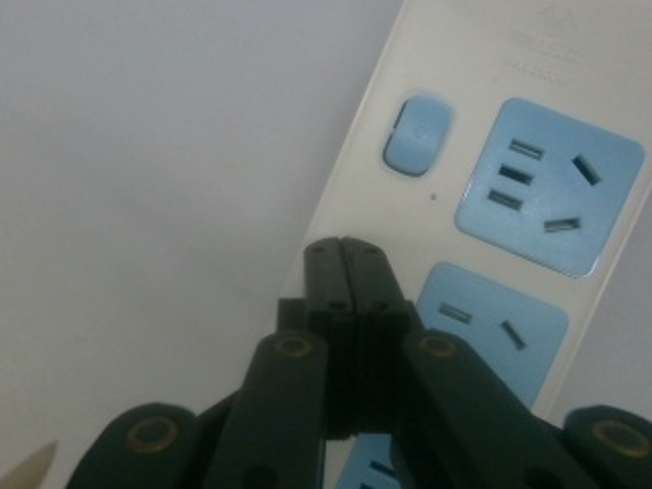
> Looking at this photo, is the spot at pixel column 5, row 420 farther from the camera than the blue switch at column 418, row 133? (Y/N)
Y.
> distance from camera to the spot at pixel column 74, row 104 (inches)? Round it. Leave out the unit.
6
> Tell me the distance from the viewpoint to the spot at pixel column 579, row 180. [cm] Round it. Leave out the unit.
11
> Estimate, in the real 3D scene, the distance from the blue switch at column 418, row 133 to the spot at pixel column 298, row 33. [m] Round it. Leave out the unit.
0.06
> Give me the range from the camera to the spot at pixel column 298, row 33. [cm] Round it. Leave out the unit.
14
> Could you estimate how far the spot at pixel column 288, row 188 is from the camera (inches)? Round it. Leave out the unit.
6
